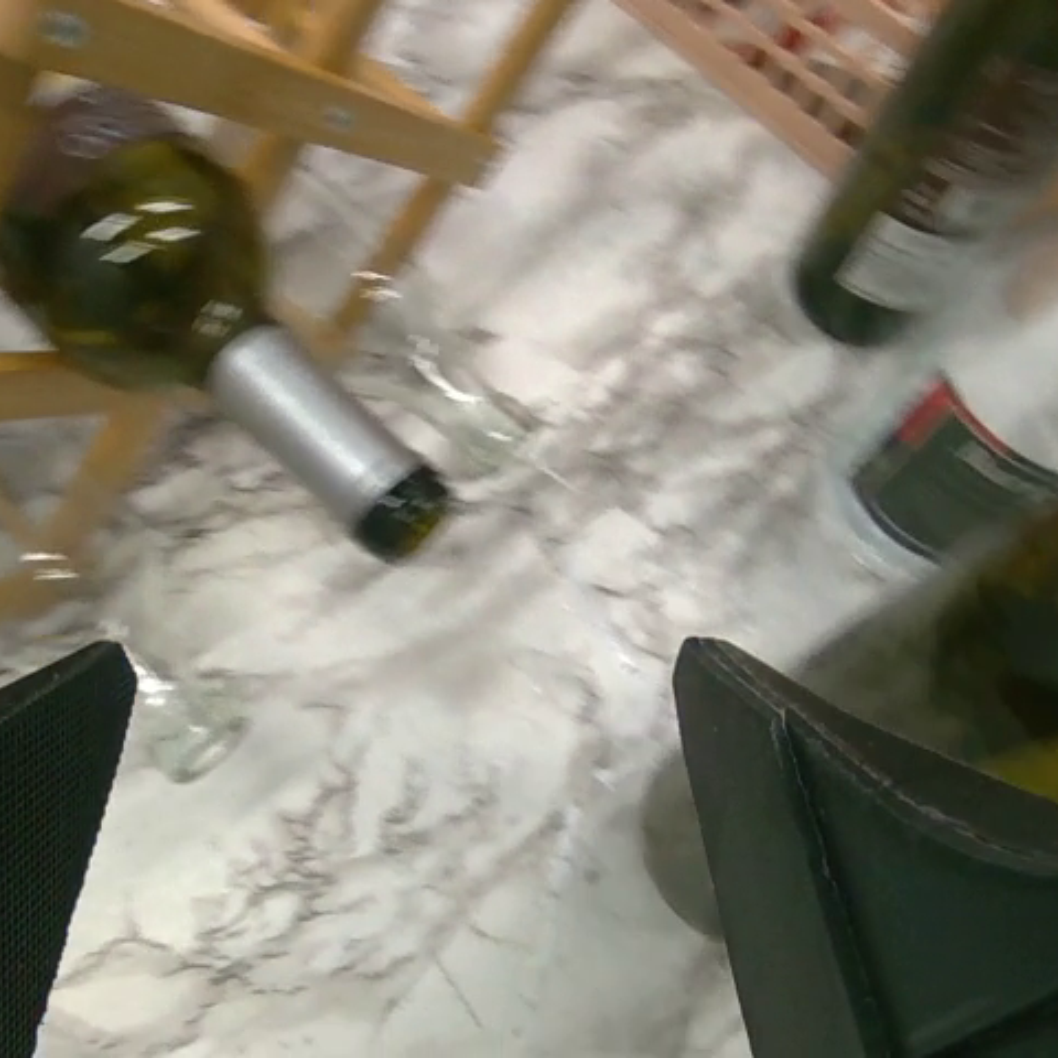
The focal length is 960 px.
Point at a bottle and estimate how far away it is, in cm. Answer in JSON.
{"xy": [1019, 71], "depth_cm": 32.0}
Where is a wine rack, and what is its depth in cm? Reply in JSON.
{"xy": [254, 60], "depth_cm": 25.4}
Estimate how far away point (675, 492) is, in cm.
42.9
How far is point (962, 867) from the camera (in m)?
0.071
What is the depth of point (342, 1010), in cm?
34.0
